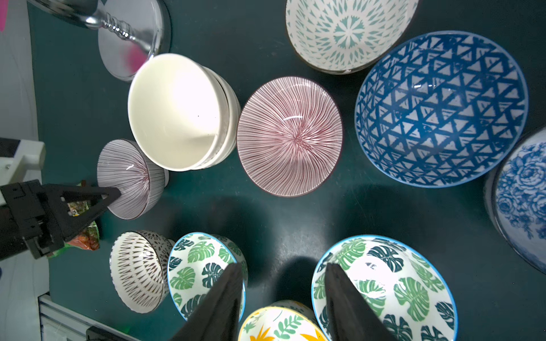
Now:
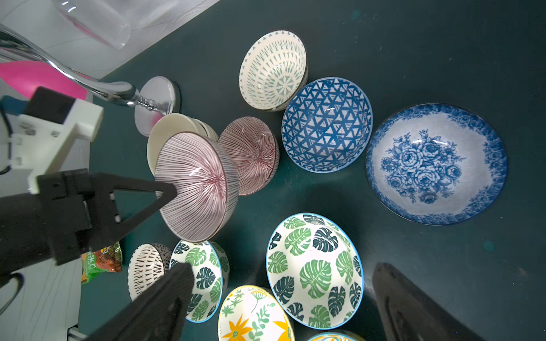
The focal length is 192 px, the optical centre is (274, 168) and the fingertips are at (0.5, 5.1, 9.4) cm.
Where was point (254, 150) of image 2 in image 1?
[290, 126]
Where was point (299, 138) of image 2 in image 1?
[369, 122]
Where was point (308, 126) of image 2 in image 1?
[383, 104]
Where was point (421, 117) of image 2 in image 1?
out of view
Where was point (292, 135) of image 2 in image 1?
[364, 116]
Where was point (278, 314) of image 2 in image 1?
[308, 328]
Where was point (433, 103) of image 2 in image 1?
out of view
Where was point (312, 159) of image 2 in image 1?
[385, 156]
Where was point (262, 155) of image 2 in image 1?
[302, 134]
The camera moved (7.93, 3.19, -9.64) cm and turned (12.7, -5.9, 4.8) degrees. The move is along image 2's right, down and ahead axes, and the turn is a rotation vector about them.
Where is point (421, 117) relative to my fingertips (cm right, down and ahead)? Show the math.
Same point in image 1: out of view, so can't triangulate
Depth by eye ≈ 21.7 cm
Right of the camera ≈ 16.7 cm
Down from the camera ≈ -5.4 cm
From the fingertips = (right, down, depth) - fingertips = (16.7, -5.4, 21.7) - (0.5, 5.1, 9.4) = (16.2, -10.5, 12.3) cm
Between the fingers? no
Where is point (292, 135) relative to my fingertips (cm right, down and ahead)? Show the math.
Same point in image 1: (364, 116)
Lens distortion: small
With the camera's turn undone = (364, 116) rotated by (-12.7, 5.9, -4.8) degrees = (382, 150)
Disparity in x = 382 - 292 = 90 px
Pixels from centre = 382 - 274 = 108 px
Depth = (focal length · move right - pixels from centre · move ahead) / disparity = (192 · 7.93 - 108 · (-9.64)) / 90 = (1522.56 - (-1041.12)) / 90 = 2563.68 / 90 = 28.5 cm
Right of the camera ≈ 2.6 cm
Down from the camera ≈ -4.6 cm
From the fingertips = (right, down, depth) - fingertips = (2.6, -4.6, 28.5) - (0.5, 5.1, 9.4) = (2.1, -9.7, 19.1) cm
Between the fingers? no
